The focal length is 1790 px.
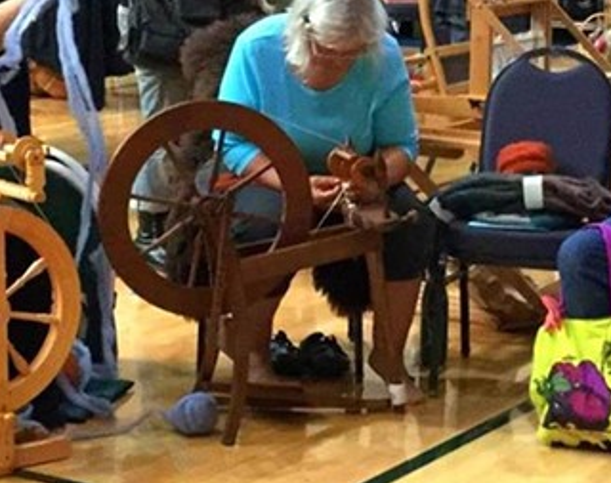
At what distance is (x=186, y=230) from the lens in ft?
13.0

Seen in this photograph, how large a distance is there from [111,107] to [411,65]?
2806 mm

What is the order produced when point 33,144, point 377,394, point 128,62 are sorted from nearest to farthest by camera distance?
point 33,144
point 377,394
point 128,62

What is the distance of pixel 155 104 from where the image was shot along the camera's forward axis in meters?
5.80

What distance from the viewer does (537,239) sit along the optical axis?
423cm

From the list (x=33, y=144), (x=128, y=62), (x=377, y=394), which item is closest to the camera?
(x=33, y=144)

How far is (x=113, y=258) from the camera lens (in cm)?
385

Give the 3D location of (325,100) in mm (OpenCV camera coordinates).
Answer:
(47, -333, 4212)

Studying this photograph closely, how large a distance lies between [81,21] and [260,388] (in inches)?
105

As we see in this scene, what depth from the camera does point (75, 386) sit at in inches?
163

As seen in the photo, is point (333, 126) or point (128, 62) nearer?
point (333, 126)

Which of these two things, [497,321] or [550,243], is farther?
[497,321]

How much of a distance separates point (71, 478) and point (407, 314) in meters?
0.98

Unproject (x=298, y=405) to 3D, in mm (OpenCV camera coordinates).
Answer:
(-16, 386, 4204)

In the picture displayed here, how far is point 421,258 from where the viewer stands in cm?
429

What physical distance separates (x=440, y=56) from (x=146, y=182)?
1.75 metres

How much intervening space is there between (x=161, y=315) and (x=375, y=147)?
3.45 feet

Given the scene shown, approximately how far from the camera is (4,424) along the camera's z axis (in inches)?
146

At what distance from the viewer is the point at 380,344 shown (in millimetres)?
4222

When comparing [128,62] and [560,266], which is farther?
[128,62]

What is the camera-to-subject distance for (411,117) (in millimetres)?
4287

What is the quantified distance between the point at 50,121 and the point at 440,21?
2285 mm

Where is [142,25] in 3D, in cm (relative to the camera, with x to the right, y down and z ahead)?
(-52, -69, 567)
